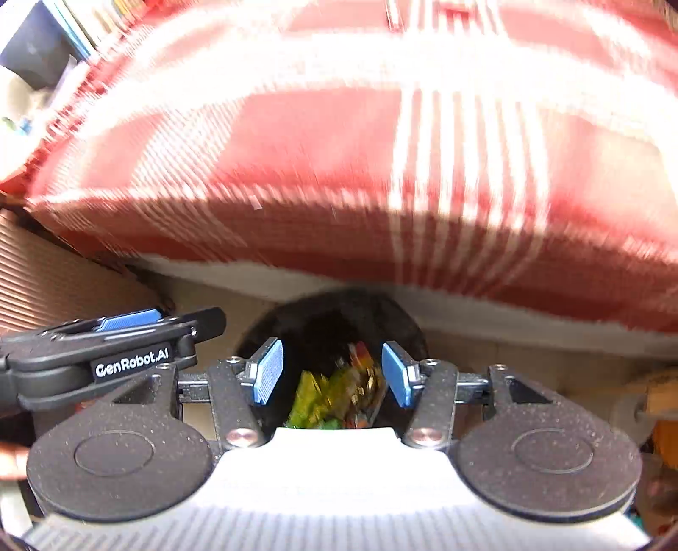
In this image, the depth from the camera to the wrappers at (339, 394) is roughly 47 cm.
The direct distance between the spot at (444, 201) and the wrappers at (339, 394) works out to 40 cm.
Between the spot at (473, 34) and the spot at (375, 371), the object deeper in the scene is the spot at (375, 371).
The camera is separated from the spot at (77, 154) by 27 cm.
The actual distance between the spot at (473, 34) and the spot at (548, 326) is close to 50 cm.
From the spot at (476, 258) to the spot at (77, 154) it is 43 cm.
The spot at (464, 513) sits 4 cm from the camera.
